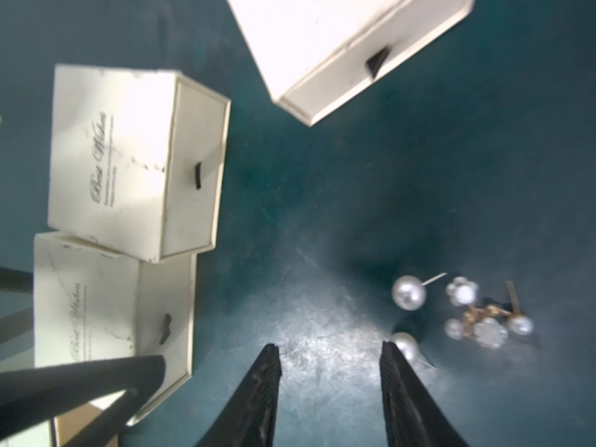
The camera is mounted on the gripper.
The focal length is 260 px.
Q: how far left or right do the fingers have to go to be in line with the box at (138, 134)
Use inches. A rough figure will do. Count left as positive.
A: 3
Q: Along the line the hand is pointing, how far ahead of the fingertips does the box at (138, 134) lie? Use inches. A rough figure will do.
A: 2
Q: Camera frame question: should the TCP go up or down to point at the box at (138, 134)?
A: up
